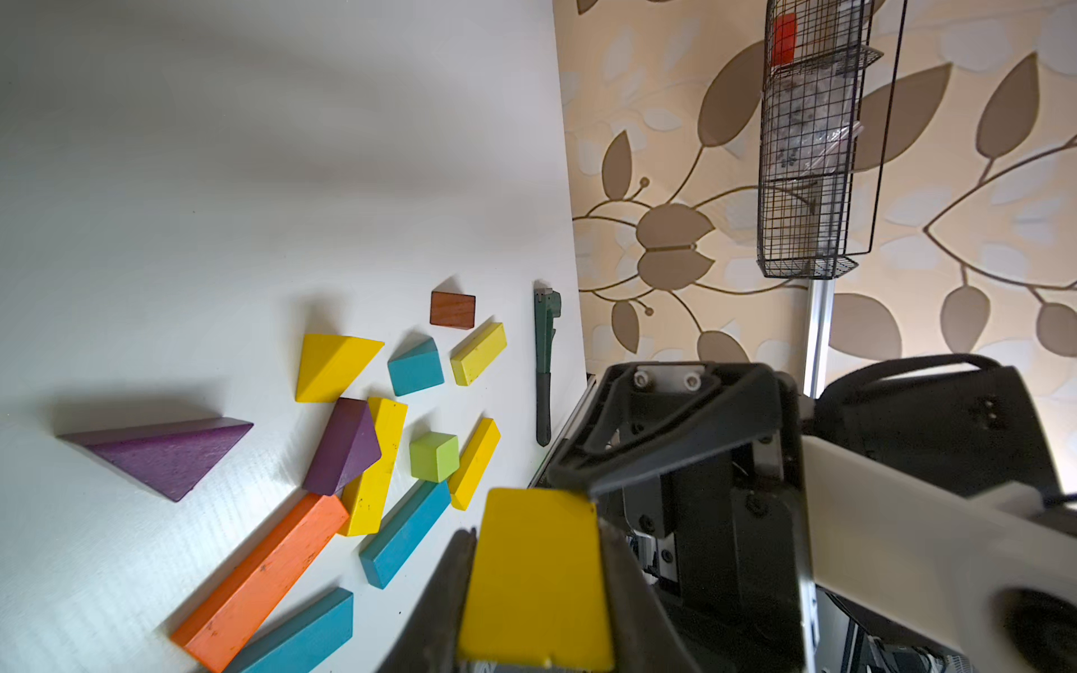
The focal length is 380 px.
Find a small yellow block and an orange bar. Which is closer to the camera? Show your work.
Small yellow block: pixel (536, 613), depth ≈ 7.0 cm
Orange bar: pixel (226, 620), depth ≈ 19.3 cm
Comparison: 7.0 < 19.3
Closer to the camera: small yellow block
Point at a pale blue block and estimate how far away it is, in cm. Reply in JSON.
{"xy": [394, 543], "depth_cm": 29.6}
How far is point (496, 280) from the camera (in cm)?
45.4
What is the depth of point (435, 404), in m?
0.36
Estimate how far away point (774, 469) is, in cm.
13.4
